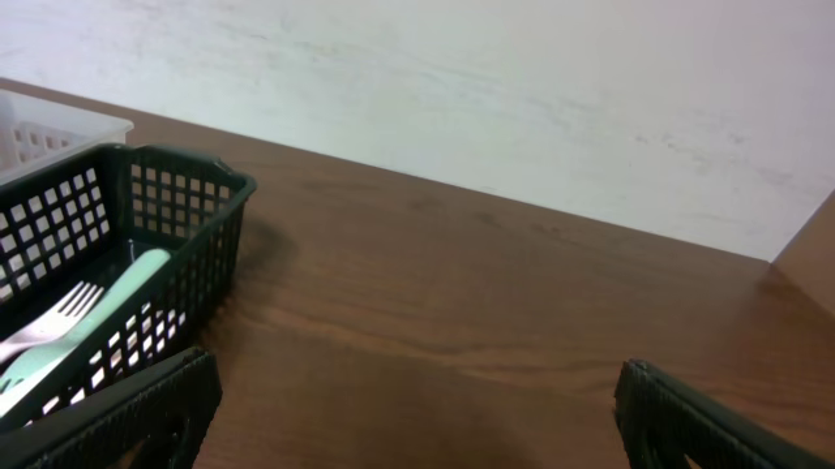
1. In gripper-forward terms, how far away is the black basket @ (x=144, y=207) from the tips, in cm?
24.8
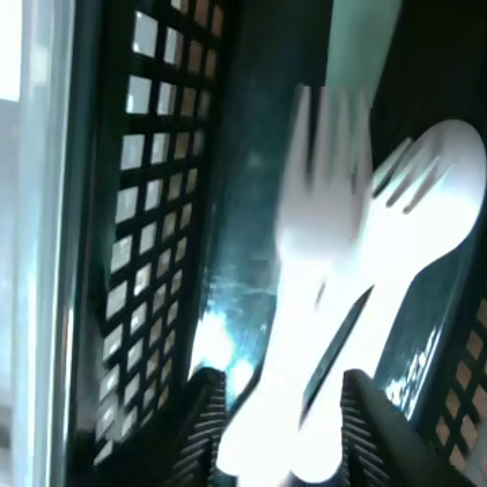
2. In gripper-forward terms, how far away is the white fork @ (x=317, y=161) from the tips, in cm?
7.4
